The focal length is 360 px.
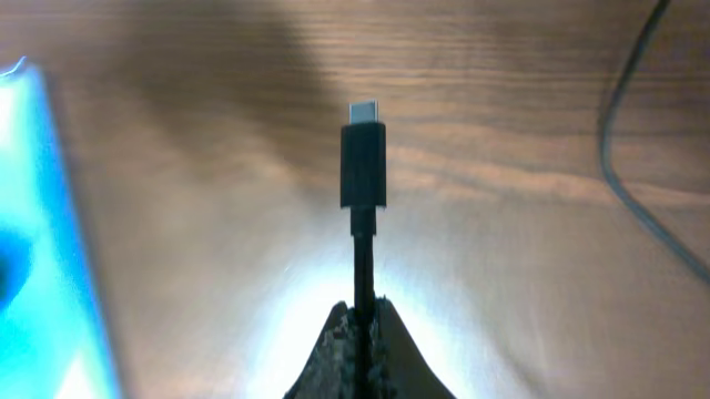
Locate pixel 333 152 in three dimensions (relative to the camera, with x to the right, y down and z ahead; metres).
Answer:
(-0.014, -0.035, 0.274)

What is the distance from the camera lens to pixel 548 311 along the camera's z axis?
243 mm

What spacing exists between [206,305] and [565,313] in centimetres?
27.4

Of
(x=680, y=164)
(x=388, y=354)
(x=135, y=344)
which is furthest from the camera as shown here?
(x=135, y=344)

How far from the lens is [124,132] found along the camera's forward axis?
31.7 centimetres

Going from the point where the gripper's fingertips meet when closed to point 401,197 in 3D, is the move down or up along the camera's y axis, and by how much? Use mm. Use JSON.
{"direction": "up", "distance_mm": 35}

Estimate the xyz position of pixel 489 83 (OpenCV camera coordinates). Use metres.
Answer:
(0.096, -0.079, 0.248)

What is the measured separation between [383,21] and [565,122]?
145 mm

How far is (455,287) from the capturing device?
0.257 meters

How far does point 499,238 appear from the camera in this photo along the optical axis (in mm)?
249

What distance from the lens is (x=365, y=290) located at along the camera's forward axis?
0.092 meters

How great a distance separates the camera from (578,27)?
0.770 feet

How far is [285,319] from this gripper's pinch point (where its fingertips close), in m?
0.209

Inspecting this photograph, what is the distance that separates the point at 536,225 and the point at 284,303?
196mm

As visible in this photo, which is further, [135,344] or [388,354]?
[135,344]

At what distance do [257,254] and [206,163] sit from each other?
0.087 meters

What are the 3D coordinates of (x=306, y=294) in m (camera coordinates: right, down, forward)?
(-0.035, 0.076, 0.282)

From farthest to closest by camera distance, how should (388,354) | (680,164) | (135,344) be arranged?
1. (135,344)
2. (680,164)
3. (388,354)

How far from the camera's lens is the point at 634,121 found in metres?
0.229

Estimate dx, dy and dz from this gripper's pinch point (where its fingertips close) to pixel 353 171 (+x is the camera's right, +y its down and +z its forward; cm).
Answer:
(0.1, -4.2, 0.5)

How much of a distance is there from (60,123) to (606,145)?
17.77 inches

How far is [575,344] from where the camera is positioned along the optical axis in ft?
0.787

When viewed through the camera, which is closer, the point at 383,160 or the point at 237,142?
the point at 383,160

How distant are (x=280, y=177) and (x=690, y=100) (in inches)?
10.96

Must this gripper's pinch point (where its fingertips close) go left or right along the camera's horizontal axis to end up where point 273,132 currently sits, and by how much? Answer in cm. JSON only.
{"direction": "left", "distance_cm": 6.2}

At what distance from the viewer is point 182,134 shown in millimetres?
303
